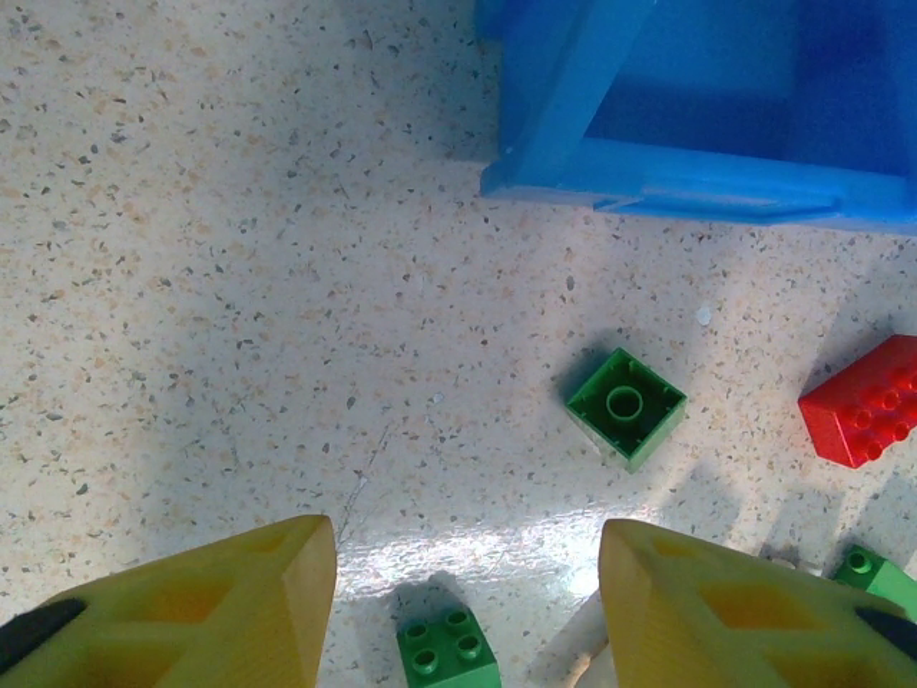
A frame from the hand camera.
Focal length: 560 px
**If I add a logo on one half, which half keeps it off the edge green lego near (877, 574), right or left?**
left

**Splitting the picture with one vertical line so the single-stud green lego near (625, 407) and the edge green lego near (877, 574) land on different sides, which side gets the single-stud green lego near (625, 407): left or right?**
left

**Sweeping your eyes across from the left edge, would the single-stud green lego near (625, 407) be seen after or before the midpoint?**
after

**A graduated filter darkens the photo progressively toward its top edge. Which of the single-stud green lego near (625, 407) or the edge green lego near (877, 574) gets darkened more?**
the single-stud green lego

